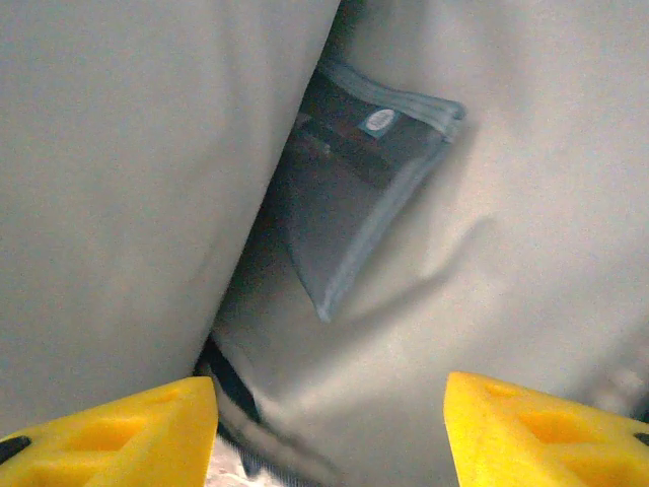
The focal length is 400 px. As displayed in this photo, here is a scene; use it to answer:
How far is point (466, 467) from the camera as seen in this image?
81 mm

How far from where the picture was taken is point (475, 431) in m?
0.076

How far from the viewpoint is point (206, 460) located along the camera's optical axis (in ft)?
0.290

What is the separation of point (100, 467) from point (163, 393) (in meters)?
0.024

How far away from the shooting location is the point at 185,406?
0.077 meters

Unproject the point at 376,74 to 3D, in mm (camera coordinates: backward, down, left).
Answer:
(-225, -97, -29)

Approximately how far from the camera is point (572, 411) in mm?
70

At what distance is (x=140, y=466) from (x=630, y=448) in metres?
0.074

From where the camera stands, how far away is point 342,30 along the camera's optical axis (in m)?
0.240

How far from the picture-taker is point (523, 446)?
60 millimetres

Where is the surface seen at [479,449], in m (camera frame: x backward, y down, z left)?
(-0.075, 0.039, -0.029)

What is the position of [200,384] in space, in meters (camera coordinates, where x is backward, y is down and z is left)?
(-0.086, 0.030, 0.027)

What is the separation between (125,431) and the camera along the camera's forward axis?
7.2 cm

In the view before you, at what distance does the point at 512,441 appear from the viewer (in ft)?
0.204
